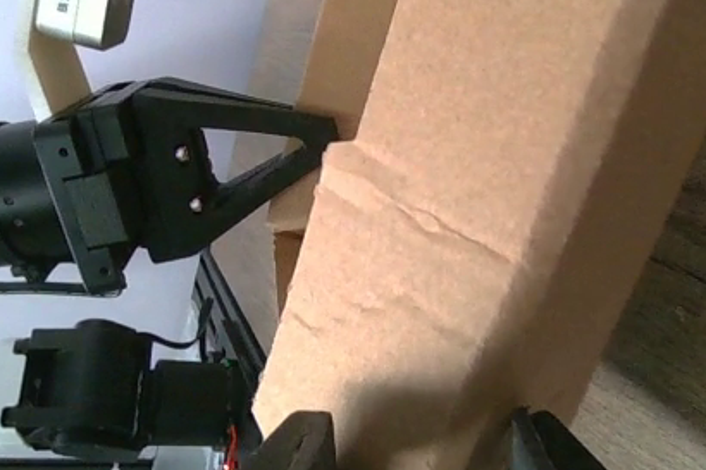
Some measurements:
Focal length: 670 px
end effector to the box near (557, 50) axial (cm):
1.2
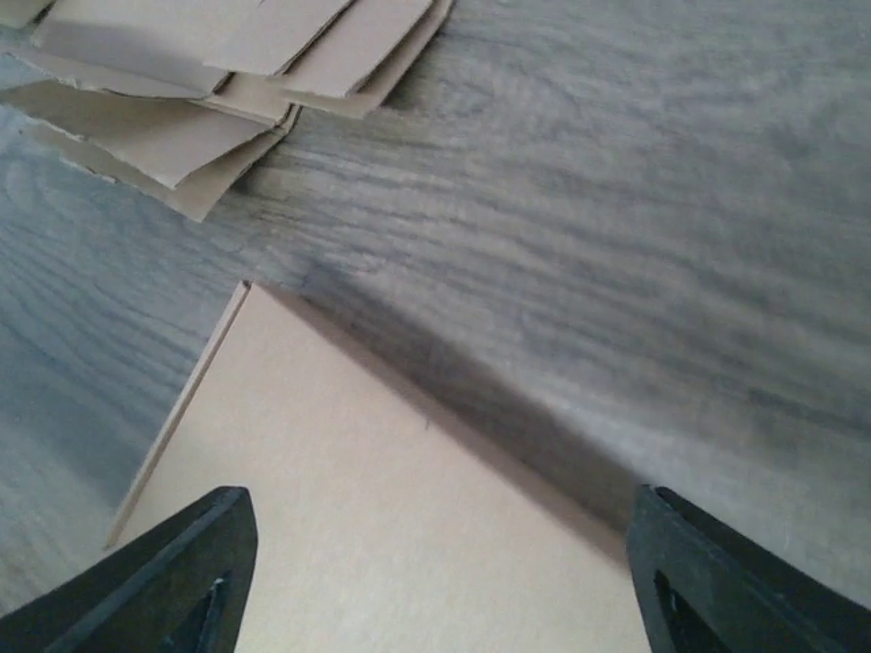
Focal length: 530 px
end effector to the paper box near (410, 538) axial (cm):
4.8
